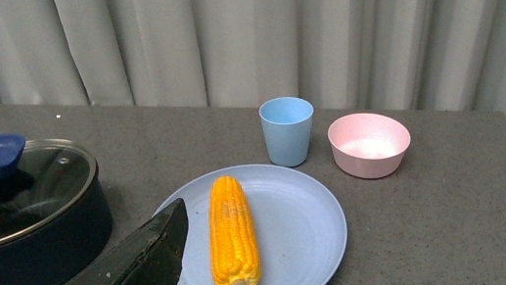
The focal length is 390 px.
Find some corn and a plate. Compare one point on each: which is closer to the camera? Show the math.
Corn: at (233, 235), depth ≈ 39.5 cm
Plate: at (298, 235), depth ≈ 45.4 cm
Compare the depths: 39.5 < 45.4
Answer: corn
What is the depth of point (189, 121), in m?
0.693
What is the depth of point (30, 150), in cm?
48.0
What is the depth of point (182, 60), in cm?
68.8
